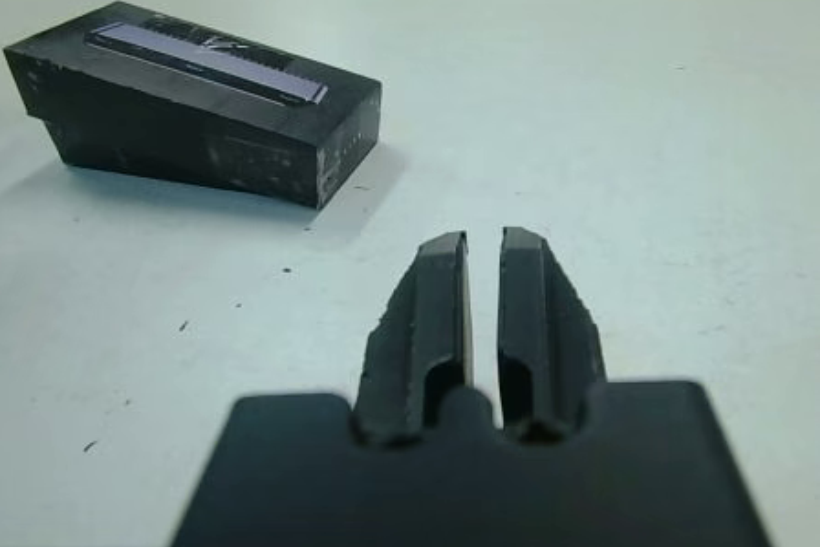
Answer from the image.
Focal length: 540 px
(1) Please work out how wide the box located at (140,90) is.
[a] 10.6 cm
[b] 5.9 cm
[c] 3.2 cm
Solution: b
